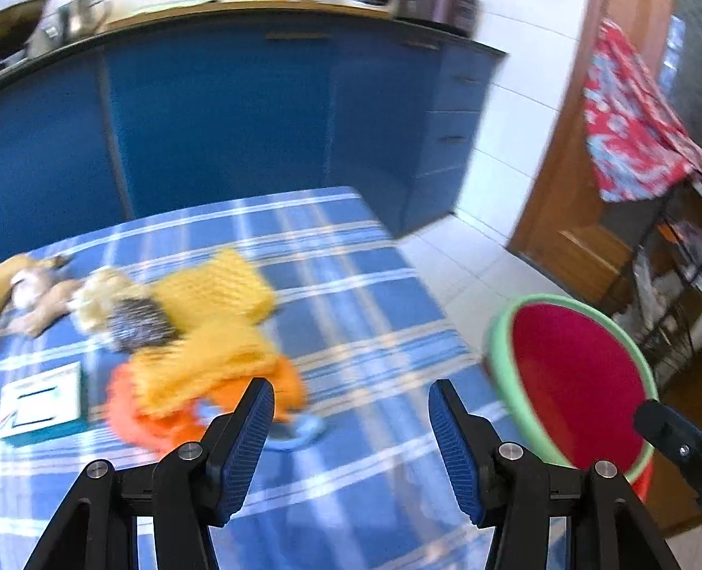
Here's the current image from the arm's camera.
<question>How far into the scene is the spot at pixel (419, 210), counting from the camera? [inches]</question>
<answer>I'd estimate 49.9 in.</answer>
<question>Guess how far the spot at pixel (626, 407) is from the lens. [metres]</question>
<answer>About 0.296 m from the camera.</answer>
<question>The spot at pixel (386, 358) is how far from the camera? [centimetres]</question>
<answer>Looks like 24.7 cm.</answer>
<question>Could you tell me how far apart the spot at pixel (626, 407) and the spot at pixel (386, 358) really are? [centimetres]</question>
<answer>Estimated: 33.9 cm.</answer>
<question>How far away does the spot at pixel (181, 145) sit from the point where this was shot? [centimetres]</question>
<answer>That's 51.6 cm.</answer>
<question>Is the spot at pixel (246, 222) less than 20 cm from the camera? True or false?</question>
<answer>false</answer>
